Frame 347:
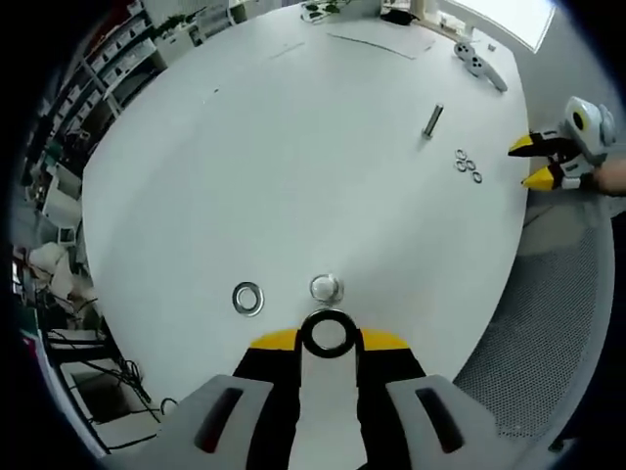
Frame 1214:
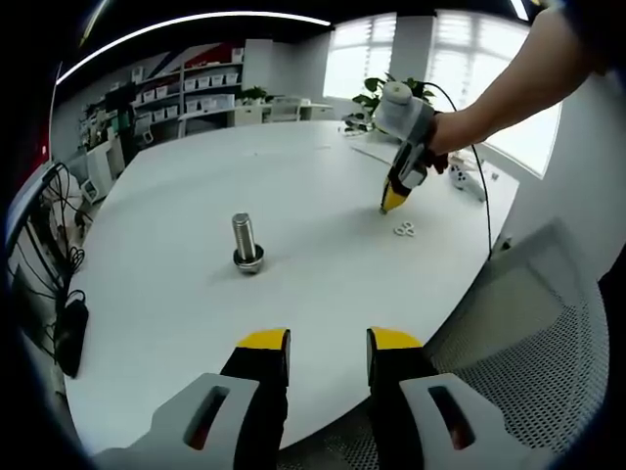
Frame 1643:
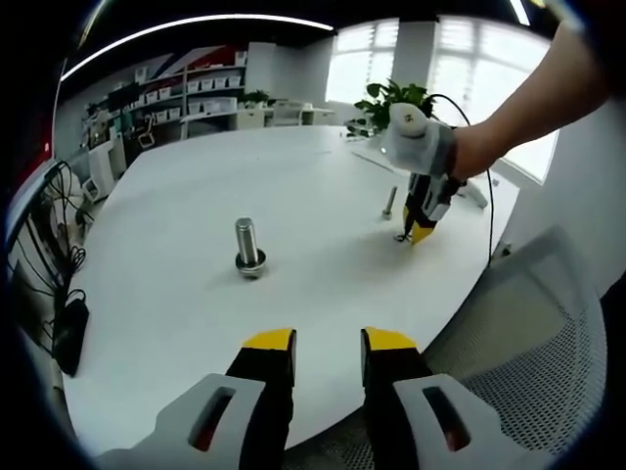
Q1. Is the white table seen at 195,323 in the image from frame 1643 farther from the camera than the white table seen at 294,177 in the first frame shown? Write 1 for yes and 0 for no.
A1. 0

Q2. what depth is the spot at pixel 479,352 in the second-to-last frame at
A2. Approx. 15.7 cm

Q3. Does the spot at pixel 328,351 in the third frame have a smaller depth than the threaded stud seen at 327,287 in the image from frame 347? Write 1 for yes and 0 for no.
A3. 1

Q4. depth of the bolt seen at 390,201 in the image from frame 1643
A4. Approx. 34.5 cm

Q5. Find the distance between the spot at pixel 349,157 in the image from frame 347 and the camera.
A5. Approx. 24.0 cm

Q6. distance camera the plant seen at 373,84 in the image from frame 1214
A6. Approx. 78.2 cm

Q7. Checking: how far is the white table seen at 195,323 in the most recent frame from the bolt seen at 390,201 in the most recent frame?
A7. Approx. 33.8 cm

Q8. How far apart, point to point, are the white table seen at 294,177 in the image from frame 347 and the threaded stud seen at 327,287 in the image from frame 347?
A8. Approx. 13.2 cm

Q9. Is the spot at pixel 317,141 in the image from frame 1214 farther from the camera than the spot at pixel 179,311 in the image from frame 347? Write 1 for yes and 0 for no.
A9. 1

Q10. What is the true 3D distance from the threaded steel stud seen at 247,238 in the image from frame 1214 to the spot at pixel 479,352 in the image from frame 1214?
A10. Approx. 28.7 cm

